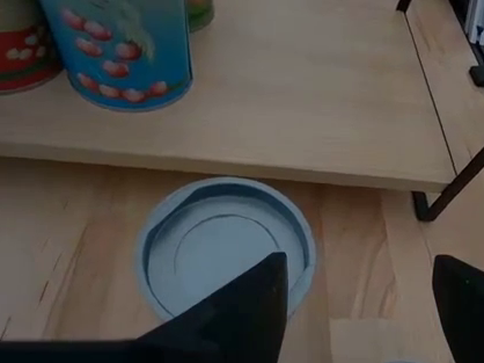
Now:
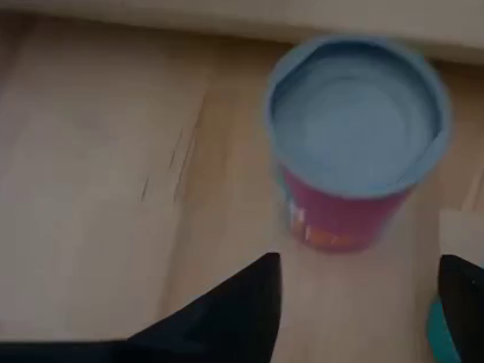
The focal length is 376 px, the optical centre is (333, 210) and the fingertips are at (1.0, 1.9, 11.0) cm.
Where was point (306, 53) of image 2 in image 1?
[181, 200]
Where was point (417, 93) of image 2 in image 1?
[288, 227]
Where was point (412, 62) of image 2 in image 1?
[280, 199]
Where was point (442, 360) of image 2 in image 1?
out of view
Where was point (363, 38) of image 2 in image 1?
[235, 181]
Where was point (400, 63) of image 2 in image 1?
[269, 200]
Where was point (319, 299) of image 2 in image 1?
out of view
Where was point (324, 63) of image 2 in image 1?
[199, 205]
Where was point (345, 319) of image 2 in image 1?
out of view
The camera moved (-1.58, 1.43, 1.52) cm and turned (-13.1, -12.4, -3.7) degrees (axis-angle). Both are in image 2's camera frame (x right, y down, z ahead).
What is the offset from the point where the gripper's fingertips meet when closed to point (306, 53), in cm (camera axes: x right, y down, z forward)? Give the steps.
In image 1: (181, 200)
Lens distortion: small
Corrected for the turn = (181, 200) rotated by (13.1, 12.4, 3.7) degrees = (270, 108)
Disparity in y = 108 - 53 = 55 px
Pixels from centre = 108 - 210 = -102 px
Depth = (focal length × move down - pixels from centre × move ahead) / disparity = (376 × 1.43 - (-102) × 1.52) / 55 = (537.68 - (-155.04)) / 55 = 692.72 / 55 = 12.6 cm
Right of the camera = (x - centre x) × depth / focal length = (306 - 333) × 12.6 / 376 = -0.9 cm
Down from the camera = (y - centre y) × depth / focal length = (53 - 210) × 12.6 / 376 = -5.3 cm
Offset = (right, down, depth) - fingertips = (-0.9, -5.3, 12.6) - (1.0, 1.9, 11.0) = (-1.9, -7.2, 1.6) cm
Between the fingers? no
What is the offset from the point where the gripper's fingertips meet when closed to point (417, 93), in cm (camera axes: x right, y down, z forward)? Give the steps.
In image 1: (288, 227)
Lens distortion: small
Corrected for the turn = (288, 227) rotated by (13.1, 12.4, 3.7) degrees = (372, 140)
Disparity in y = 140 - 93 = 47 px
Pixels from centre = 140 - 210 = -70 px
Depth = (focal length × move down - pixels from centre × move ahead) / disparity = (376 × 1.43 - (-70) × 1.52) / 47 = (537.68 - (-106.4)) / 47 = 644.08 / 47 = 13.7 cm
Right of the camera = (x - centre x) × depth / focal length = (417 - 333) × 13.7 / 376 = 3.1 cm
Down from the camera = (y - centre y) × depth / focal length = (93 - 210) × 13.7 / 376 = -4.3 cm
Offset = (right, down, depth) - fingertips = (3.1, -4.3, 13.7) - (1.0, 1.9, 11.0) = (2.1, -6.2, 2.7) cm
Between the fingers? no
